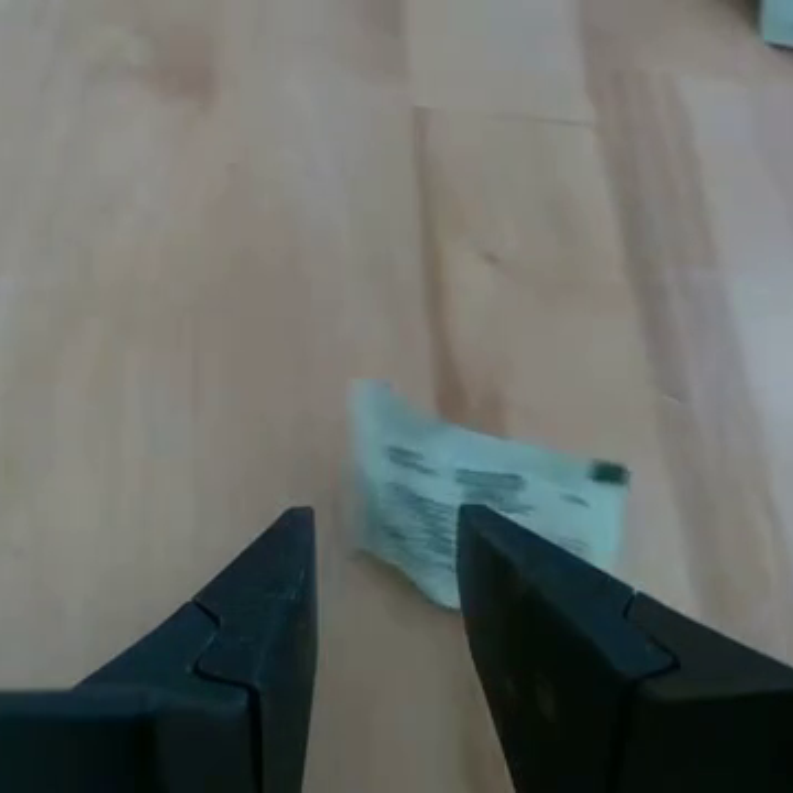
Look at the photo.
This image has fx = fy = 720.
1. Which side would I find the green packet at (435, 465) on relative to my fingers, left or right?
Right, as far as I can tell.
